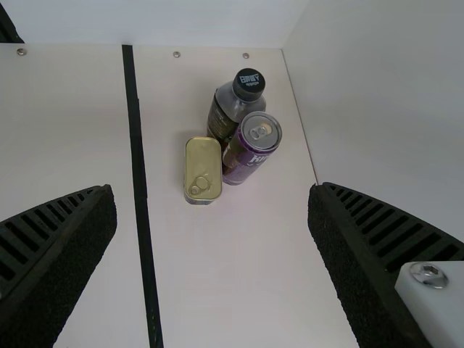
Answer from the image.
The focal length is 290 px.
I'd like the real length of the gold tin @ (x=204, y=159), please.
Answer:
Around 10.4 cm, longest side.
